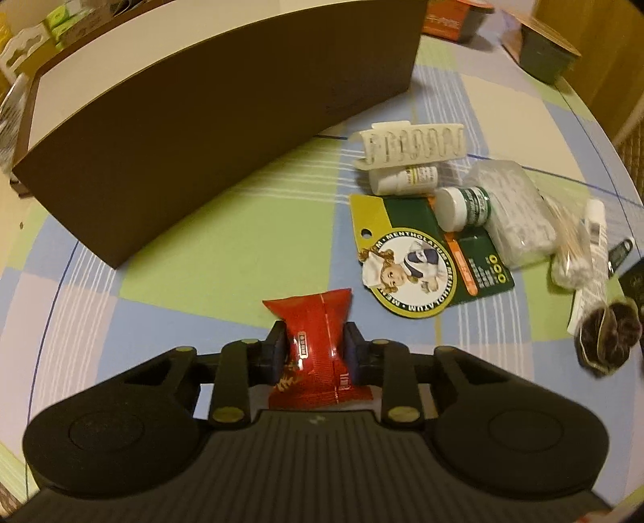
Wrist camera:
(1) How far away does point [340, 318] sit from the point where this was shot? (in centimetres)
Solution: 15 cm.
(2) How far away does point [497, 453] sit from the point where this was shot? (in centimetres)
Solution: 4 cm.
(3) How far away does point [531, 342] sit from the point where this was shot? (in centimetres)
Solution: 16 cm.
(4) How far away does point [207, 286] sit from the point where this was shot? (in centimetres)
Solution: 18 cm.
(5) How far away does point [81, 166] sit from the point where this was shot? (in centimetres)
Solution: 12 cm.
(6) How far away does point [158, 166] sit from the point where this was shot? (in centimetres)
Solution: 16 cm.
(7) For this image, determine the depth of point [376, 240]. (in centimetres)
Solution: 19 cm.
